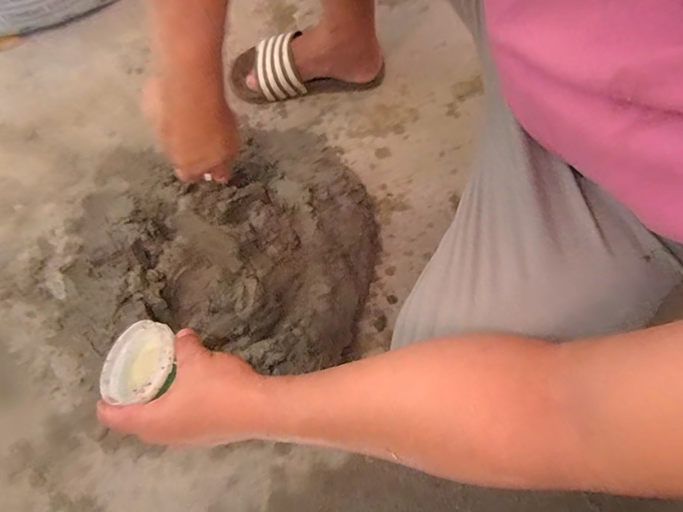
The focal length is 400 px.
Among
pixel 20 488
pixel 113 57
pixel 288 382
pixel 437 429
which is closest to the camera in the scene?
pixel 437 429

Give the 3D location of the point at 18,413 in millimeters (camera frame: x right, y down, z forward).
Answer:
(-484, 236, 596)

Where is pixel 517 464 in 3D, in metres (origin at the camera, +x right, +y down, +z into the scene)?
(0.105, 0.124, 0.236)

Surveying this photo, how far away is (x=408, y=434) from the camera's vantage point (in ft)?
0.867

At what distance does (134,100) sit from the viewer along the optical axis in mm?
717

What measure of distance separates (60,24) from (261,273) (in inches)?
24.94

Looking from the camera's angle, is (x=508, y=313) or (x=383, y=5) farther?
(x=383, y=5)

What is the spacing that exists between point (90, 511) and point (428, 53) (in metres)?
0.922

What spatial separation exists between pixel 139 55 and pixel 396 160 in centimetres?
50.7

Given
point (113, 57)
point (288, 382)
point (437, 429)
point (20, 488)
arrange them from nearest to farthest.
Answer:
point (437, 429)
point (288, 382)
point (20, 488)
point (113, 57)

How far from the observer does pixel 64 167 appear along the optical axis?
0.691 m

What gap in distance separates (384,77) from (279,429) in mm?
636

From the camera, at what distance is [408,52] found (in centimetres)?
73.7

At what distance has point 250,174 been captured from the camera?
628 mm

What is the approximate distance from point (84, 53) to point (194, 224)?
430 millimetres

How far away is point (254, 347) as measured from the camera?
56.4cm

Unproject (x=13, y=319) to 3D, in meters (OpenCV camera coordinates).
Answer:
(-0.521, 0.100, 0.632)

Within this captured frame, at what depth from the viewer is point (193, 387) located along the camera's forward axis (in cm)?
32.3

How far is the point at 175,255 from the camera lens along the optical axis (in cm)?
61.5

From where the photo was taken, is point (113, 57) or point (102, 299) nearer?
point (102, 299)

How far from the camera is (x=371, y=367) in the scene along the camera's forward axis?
30.6cm

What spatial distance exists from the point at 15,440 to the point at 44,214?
0.352m

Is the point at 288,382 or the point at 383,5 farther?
the point at 383,5
